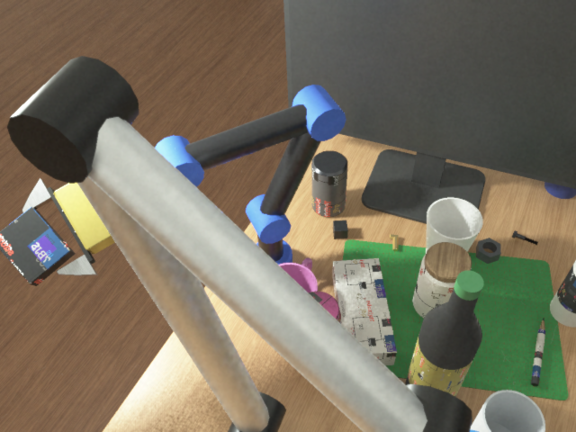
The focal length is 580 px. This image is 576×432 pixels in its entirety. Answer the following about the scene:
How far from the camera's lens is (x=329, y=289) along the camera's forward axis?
3.326ft

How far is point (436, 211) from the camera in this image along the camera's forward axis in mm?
1005

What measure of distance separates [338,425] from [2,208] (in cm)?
197.6

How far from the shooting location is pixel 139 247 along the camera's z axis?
0.440 metres

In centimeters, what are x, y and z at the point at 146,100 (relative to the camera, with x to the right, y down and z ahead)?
(-68.2, -55.6, 276.7)

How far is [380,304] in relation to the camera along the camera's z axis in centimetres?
93.5

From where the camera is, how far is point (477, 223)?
0.977 meters

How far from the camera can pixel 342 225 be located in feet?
3.517

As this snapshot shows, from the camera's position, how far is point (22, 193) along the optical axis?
2.402 metres

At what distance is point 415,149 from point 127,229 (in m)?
0.757

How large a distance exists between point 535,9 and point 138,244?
2.184 ft

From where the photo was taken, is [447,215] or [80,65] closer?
[80,65]

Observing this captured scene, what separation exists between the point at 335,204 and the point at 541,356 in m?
0.432

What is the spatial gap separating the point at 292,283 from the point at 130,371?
1.640 metres

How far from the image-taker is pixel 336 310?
2.714 feet

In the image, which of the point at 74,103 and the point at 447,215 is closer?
the point at 74,103

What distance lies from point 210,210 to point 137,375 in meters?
1.634

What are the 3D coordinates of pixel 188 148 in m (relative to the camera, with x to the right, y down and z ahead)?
(-0.139, -0.095, 0.804)

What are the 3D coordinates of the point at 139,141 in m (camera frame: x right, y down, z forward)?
(-0.096, -0.048, 0.374)

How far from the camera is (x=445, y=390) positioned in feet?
2.625
